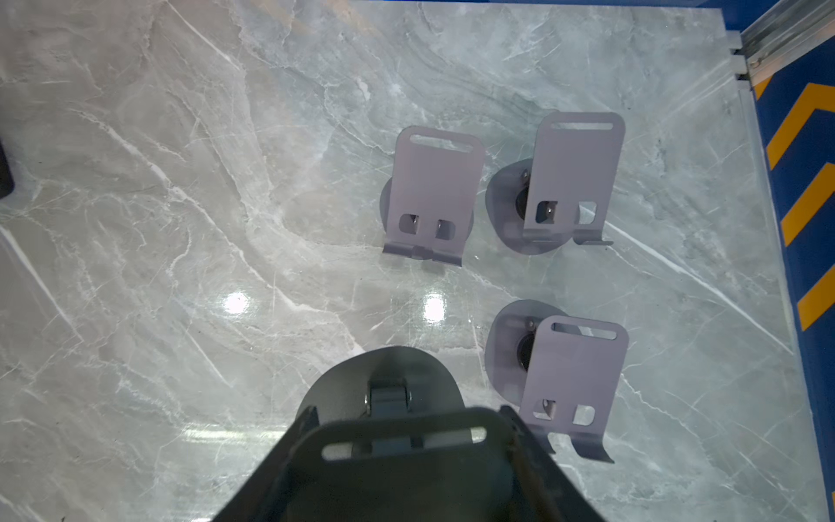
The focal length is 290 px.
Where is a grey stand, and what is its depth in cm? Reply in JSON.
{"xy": [546, 192], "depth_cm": 20.9}
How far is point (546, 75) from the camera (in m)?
0.30
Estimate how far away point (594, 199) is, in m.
0.21
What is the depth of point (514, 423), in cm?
8.2
